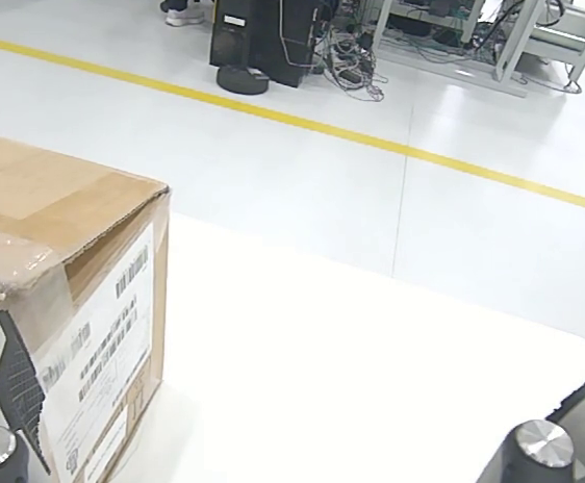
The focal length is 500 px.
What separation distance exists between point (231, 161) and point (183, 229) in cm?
132.9

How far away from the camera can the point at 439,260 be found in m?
1.586

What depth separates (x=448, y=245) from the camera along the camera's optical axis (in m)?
1.655

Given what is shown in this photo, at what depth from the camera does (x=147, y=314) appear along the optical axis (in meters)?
0.278

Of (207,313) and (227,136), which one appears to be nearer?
(207,313)

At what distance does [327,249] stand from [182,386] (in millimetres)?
1180

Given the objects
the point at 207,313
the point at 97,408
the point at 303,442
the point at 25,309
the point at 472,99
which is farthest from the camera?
the point at 472,99

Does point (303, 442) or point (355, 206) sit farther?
point (355, 206)

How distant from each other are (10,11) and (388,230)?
7.560 ft

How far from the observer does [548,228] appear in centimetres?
184.7

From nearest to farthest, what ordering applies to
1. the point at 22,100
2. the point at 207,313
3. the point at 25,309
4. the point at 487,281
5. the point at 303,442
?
the point at 25,309
the point at 303,442
the point at 207,313
the point at 487,281
the point at 22,100

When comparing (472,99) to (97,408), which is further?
(472,99)

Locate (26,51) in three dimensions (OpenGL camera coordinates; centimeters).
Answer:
(-120.8, 84.3, -222.1)

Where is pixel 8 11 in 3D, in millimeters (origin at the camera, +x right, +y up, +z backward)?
(-1481, 1180, -2540)

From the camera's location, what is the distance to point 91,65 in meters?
2.221

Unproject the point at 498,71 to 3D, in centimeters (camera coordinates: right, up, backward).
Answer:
(122.1, 98.4, -311.7)

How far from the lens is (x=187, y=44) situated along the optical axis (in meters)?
2.576

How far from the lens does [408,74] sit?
2.836m

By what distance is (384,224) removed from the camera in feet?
5.516

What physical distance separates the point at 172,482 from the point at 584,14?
4.061 meters

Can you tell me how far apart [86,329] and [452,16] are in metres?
3.755

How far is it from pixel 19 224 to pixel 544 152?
251.3 cm

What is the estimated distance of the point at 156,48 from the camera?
2469mm
